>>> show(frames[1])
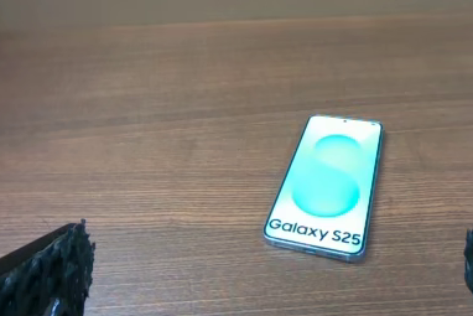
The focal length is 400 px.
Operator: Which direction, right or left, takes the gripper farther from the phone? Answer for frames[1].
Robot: Left
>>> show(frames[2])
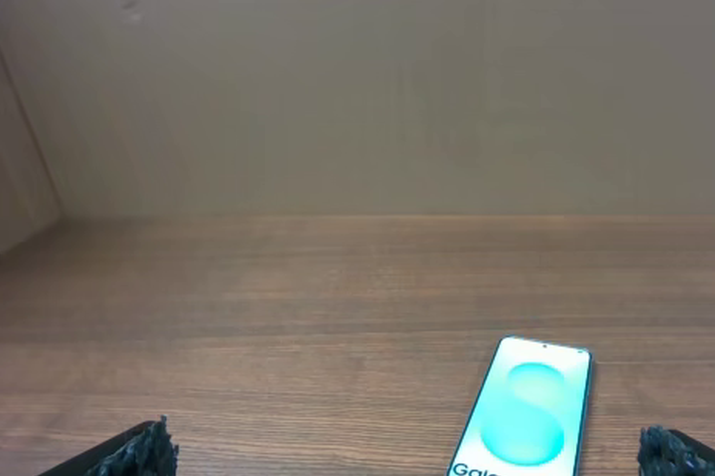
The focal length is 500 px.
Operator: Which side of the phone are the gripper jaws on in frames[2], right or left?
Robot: Left
